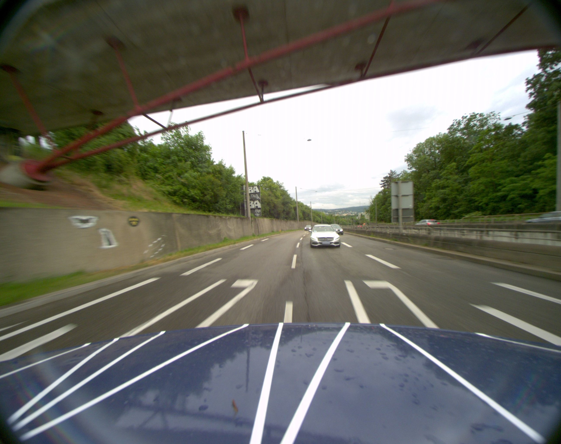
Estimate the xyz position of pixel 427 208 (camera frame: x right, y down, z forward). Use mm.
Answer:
(30179, -3336, 40823)

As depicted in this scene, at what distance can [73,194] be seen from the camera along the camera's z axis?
28.0 feet

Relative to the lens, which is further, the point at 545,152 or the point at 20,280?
the point at 545,152

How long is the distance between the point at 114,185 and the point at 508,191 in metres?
40.1

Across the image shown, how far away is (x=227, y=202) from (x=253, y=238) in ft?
13.5

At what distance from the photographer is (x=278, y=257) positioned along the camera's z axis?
9.84 metres

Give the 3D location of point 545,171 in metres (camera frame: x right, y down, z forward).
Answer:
(28.87, -5.79, 21.58)

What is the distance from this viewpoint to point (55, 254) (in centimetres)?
532

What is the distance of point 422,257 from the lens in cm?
925

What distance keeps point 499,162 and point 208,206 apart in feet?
141

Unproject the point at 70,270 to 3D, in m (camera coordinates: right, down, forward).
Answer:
(-6.01, 1.32, 5.61)

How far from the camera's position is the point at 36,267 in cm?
493

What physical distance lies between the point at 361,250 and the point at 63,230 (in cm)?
1244

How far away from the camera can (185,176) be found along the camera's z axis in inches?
589

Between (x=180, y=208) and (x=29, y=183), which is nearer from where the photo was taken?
(x=29, y=183)

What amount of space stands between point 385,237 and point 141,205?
56.2 feet

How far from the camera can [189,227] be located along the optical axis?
1119 centimetres

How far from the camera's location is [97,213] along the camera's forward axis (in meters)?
7.81

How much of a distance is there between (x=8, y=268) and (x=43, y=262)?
1.97ft

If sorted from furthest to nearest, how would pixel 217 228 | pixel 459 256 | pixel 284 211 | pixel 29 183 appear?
1. pixel 284 211
2. pixel 217 228
3. pixel 459 256
4. pixel 29 183

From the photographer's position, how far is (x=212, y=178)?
20122 millimetres

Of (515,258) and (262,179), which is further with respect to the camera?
(262,179)

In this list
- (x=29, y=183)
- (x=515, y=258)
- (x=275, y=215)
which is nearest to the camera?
(x=515, y=258)
